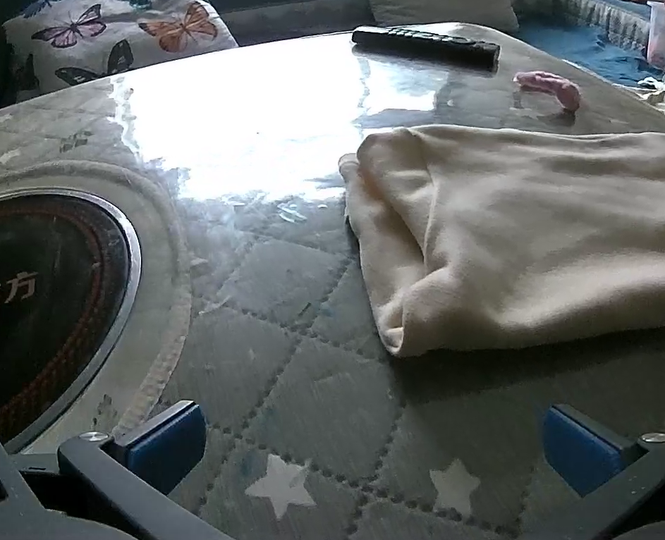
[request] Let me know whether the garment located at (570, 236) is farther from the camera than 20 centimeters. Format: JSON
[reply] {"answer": true}
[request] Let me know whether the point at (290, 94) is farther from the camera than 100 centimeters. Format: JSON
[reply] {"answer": false}
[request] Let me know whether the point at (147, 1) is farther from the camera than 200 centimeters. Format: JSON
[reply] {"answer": false}
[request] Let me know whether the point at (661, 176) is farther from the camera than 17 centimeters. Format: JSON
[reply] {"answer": true}
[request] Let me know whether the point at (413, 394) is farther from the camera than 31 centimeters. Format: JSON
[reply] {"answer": false}
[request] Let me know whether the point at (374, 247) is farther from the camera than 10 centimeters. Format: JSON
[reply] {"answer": true}
